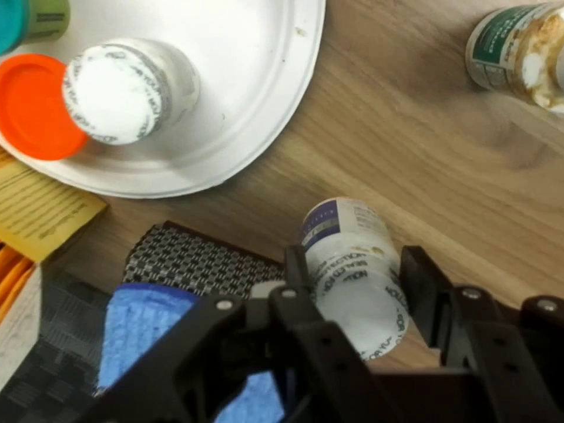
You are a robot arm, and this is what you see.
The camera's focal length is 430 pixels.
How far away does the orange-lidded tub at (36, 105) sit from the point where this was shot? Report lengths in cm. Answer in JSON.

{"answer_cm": 21.0}

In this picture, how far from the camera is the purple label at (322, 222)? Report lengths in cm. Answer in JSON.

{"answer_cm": 19.6}

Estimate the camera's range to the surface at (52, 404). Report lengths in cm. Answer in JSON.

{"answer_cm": 44.2}

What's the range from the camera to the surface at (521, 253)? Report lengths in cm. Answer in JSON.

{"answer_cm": 28.0}

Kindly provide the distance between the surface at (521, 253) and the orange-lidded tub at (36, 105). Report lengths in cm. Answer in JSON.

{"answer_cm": 29.5}

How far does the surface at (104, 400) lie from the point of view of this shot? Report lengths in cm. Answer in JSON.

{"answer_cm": 8.5}

